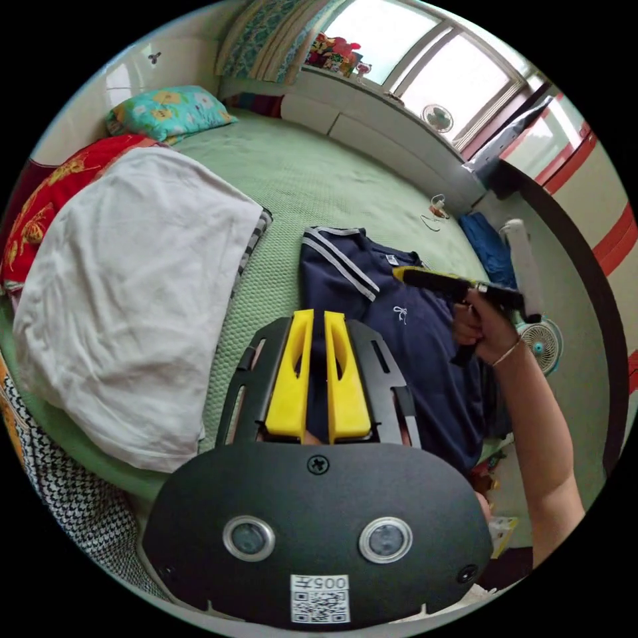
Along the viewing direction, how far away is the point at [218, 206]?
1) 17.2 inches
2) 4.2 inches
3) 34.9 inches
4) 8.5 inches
4) 8.5 inches
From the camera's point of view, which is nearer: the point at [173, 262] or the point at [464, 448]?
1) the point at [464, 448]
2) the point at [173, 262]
2) the point at [173, 262]
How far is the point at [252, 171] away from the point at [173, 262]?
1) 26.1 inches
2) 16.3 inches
2) 16.3 inches
